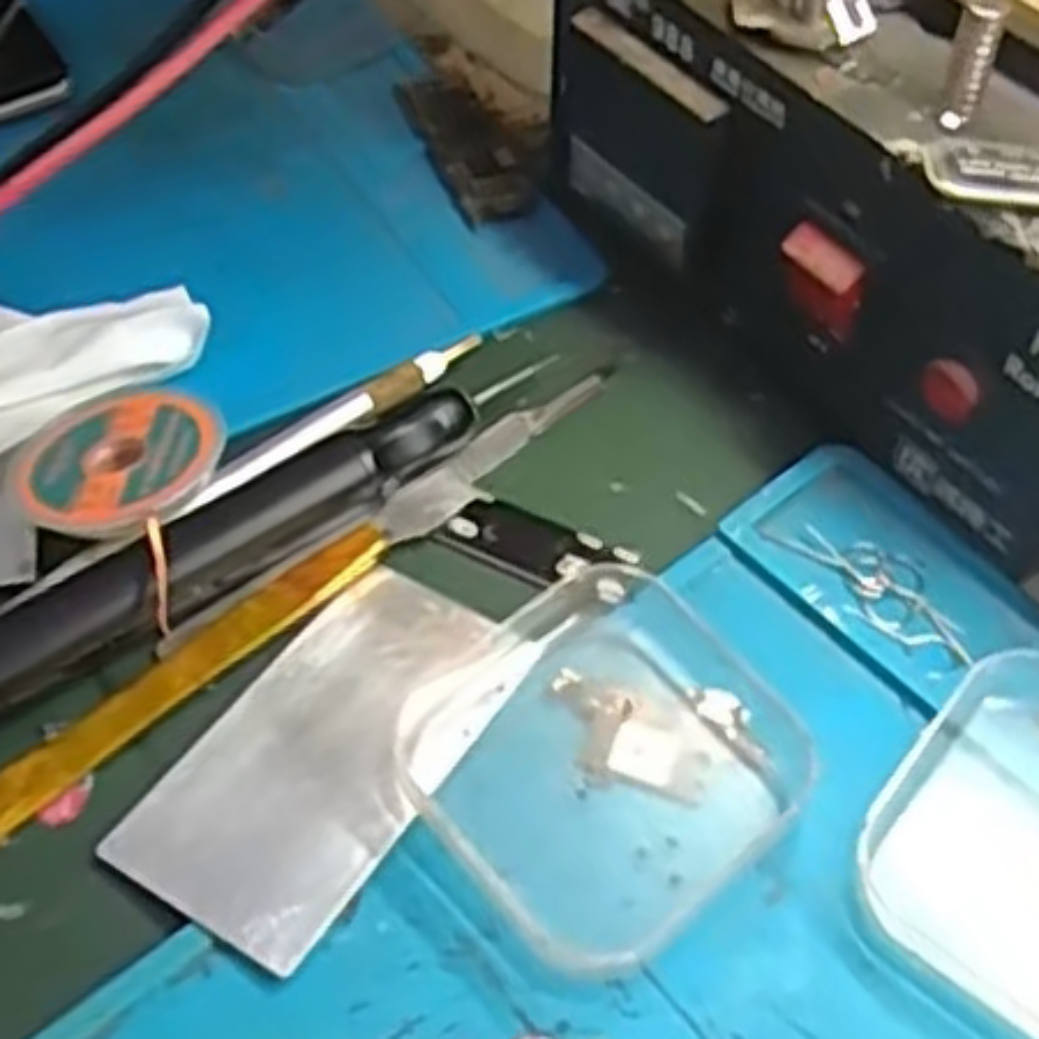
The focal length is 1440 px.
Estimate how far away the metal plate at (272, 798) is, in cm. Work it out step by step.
Edges: (446, 597), (185, 921)
Physical size ≈ 7.9 cm
Apparent size = √((446 - 185)² + (921 - 597)²) = 416 px
Distance from the camera = focal length × physical size / apparent size = 1440 × 7.9 / 416 = 27.3 cm
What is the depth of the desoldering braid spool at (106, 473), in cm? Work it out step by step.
Edges: (31, 524), (211, 407)
Physical size ≈ 4.6 cm
Apparent size = √((211 - 31)² + (524 - 407)²) = 215 px
Distance from the camera = focal length × physical size / apparent size = 1440 × 4.6 / 215 = 30.8 cm
